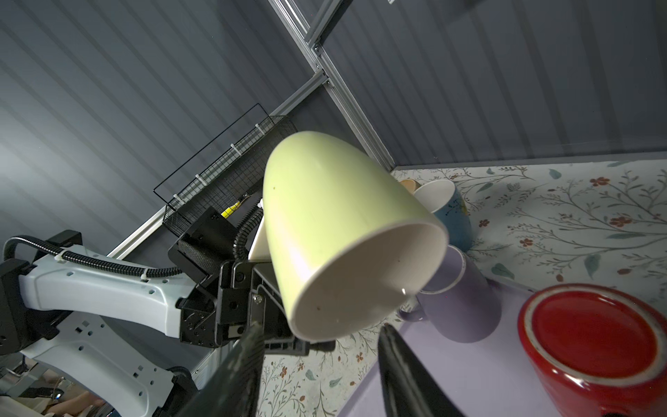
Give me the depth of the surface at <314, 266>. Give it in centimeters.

roughly 8.2 cm

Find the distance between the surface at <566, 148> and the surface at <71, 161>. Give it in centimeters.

roughly 104.9 cm

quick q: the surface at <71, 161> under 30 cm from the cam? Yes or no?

no

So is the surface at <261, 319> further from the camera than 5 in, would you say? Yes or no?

yes

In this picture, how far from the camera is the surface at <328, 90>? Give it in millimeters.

roughly 764 mm

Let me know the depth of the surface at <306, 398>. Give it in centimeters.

roughly 38.5 cm

